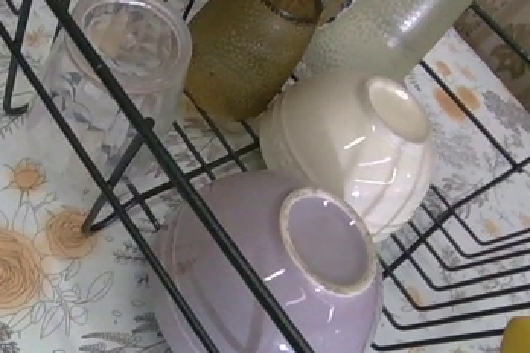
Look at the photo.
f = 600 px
**If the robot turns its camera a little to the left, does the pale green tumbler move toward the middle of the view?
A. yes
B. no**
B.

**To nest the amber cup onto the pale green tumbler, which horizontal direction must the amber cup move as the camera sees it: left or right?
A. left
B. right**
B.

